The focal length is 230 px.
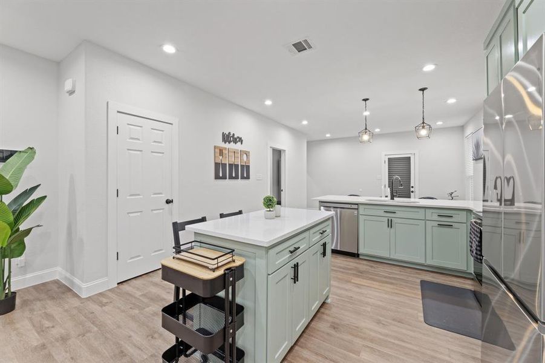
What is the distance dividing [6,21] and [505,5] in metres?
4.47

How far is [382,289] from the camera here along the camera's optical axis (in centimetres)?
281

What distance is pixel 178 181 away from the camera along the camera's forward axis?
347 cm

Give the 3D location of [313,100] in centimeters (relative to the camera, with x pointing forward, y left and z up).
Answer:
(456, -80, 159)

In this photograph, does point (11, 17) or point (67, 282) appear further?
point (67, 282)

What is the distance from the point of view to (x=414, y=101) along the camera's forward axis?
4578 mm

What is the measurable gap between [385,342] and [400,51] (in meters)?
3.09

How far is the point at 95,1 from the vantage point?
79.5 inches

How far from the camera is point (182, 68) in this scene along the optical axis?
127 inches

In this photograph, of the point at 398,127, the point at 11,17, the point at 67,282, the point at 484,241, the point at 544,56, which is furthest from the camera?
the point at 398,127

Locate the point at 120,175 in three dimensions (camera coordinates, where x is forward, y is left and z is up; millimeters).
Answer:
(2828, 1858, 77)

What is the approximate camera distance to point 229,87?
3.87 m

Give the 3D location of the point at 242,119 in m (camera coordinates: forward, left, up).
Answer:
(4.87, 0.63, 1.30)

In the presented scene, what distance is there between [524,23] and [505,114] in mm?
832

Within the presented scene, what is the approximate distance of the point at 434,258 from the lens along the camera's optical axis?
3334 mm

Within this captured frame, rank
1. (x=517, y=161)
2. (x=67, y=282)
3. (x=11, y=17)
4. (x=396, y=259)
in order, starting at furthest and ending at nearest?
(x=396, y=259)
(x=67, y=282)
(x=11, y=17)
(x=517, y=161)

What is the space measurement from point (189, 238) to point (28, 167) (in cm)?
211

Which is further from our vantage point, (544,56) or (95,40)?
(95,40)

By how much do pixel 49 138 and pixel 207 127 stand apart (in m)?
2.06

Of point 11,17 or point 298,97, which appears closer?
point 11,17

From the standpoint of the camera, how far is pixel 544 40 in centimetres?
84

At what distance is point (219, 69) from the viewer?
3.26 meters

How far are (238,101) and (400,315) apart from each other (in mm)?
4141
